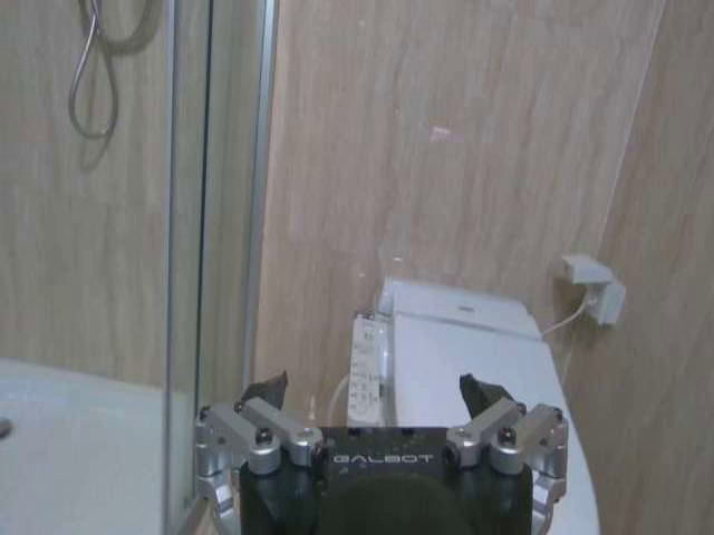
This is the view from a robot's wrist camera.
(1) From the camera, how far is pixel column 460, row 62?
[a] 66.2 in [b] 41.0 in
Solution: b
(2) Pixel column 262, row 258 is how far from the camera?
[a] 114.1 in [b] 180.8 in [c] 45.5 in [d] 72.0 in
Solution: c
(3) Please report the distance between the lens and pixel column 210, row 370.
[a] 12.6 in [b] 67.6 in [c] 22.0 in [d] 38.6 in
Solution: d
